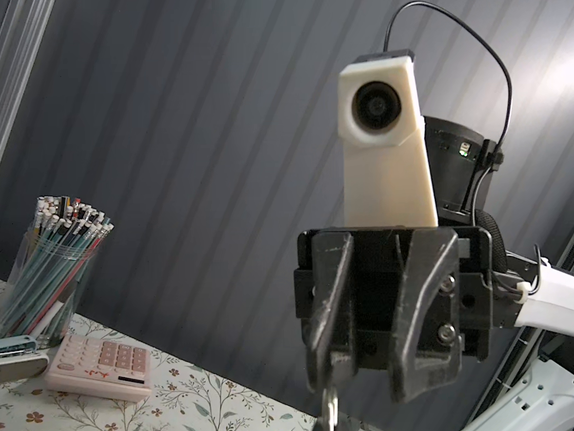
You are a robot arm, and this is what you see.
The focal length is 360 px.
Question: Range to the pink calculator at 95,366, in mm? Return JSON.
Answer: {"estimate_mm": 479}

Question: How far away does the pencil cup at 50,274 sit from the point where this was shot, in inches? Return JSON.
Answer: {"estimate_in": 18.4}

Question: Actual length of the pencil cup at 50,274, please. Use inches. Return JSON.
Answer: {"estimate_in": 5.0}

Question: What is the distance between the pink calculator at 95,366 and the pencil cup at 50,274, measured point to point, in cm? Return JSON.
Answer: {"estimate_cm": 12.9}

